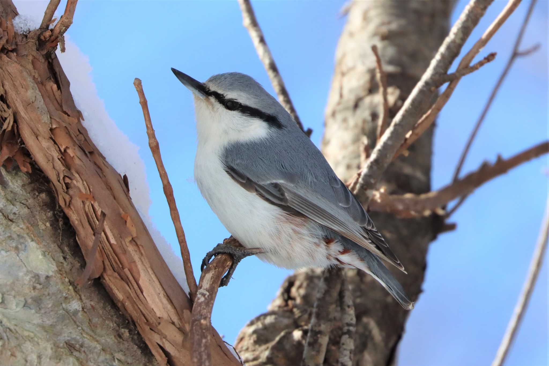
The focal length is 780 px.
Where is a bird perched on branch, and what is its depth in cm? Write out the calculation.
Location: (277, 185)
Edge pixels: (172, 68), (404, 307)
Span in the image = sqrt((404 - 172)^2 + (307 - 68)^2) = 333 px
Physical span: about 12.9 cm
Depth = focal length * physical span / span in the image = 780 * 12.9 / 333 = 30.2 cm
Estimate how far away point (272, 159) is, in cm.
30.5
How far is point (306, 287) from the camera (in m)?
0.364
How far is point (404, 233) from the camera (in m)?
0.390
